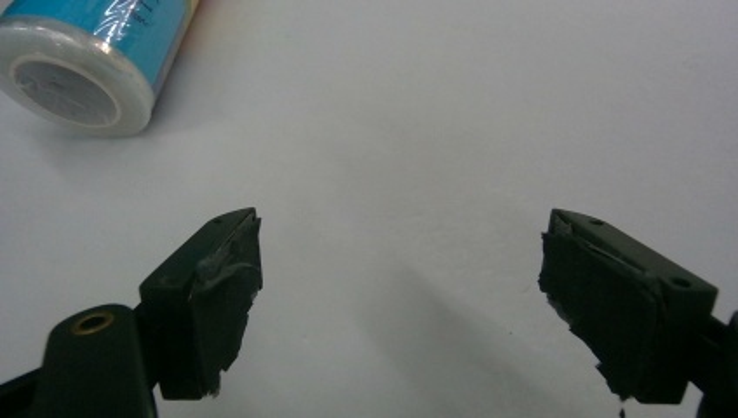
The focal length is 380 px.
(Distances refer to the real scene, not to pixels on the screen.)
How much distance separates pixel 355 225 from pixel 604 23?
0.639 feet

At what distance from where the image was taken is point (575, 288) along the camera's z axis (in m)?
0.083

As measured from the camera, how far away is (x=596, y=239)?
0.079 meters

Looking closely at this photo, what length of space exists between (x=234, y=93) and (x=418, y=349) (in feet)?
0.514

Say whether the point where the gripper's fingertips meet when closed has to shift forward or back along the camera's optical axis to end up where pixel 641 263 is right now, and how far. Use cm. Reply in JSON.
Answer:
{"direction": "back", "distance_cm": 4.4}

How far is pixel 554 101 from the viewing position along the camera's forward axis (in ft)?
0.627

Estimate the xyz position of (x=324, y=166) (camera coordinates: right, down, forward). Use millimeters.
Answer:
(-20, -19, 175)

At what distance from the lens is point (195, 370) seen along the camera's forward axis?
66 mm

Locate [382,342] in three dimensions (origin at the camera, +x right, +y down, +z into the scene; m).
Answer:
(0.005, 0.049, 0.138)

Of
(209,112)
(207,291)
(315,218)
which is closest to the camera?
(207,291)

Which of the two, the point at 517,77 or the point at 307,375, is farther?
the point at 517,77

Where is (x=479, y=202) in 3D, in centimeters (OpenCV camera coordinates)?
(4.8, -0.2, 16.4)

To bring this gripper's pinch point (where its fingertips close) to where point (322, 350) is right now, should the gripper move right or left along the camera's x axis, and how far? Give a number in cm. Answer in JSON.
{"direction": "left", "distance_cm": 2.5}

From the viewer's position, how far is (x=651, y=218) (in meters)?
0.159

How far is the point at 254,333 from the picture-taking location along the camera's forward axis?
0.140 meters

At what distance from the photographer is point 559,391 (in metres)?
0.129

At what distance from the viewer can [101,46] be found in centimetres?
14.6

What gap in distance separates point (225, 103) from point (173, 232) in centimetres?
7.5

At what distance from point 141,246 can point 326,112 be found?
10.4 cm

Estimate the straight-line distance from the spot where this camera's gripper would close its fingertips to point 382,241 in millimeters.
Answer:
45

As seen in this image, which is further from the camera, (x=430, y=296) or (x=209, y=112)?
(x=209, y=112)

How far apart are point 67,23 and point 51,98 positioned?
35 mm

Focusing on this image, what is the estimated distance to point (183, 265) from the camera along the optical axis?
0.227 feet

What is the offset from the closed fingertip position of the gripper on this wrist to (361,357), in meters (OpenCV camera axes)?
(-0.011, 0.047, 0.023)

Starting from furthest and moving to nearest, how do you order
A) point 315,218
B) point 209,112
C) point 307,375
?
point 209,112 > point 315,218 > point 307,375

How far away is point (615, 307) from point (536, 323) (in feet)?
0.241

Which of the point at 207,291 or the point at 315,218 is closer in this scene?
the point at 207,291
